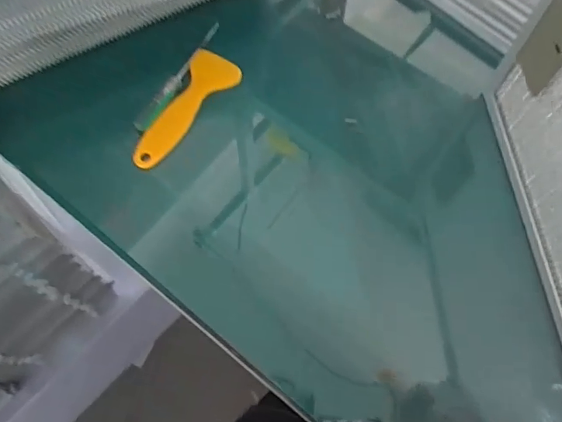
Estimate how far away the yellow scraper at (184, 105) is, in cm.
41.2
